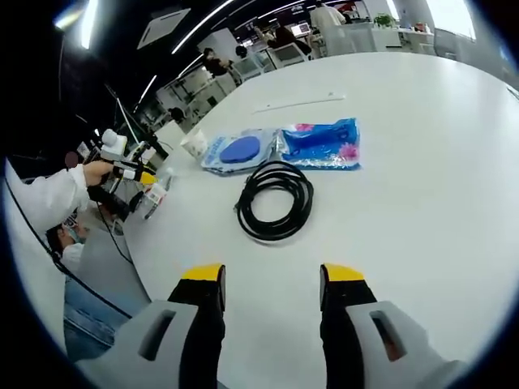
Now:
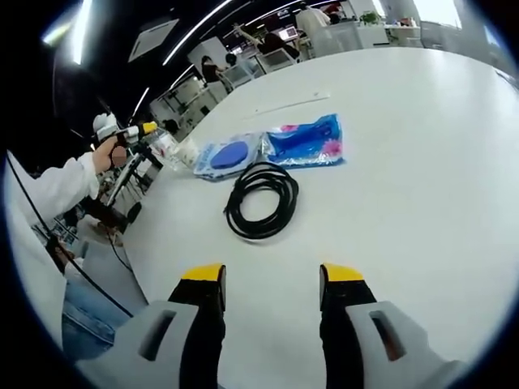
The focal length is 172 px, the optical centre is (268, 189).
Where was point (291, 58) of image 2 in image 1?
[302, 54]
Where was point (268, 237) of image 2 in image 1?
[281, 239]
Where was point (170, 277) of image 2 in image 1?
[174, 273]
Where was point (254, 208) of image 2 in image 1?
[266, 208]
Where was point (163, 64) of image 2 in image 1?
[172, 52]
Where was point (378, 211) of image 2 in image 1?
[391, 220]
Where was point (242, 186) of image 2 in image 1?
[254, 184]
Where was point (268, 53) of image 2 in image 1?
[279, 47]
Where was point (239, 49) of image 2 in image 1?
[250, 42]
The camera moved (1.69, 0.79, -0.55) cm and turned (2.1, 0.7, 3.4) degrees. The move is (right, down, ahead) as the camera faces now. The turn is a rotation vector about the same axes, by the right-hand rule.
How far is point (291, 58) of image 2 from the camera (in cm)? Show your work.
Same point in image 1: (302, 54)
Lens distortion: too large to triangulate
Depth by eye ≈ 198.6 cm
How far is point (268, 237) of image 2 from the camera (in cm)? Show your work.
Same point in image 1: (281, 239)
Lens distortion: small
Corrected for the turn = (281, 239) rotated by (-2.1, -0.7, -3.4) degrees = (282, 245)
Parallax in x = 282 − 268 = 14 px
Pixels from centre = 282 − 268 = 14 px
Depth = (focal length × move right − pixels from centre × move ahead) / parallax = (172 × 1.69 − 14 × (-0.55)) / 14 = (290.68 − (-7.7)) / 14 = 298.38 / 14 = 21.3 cm
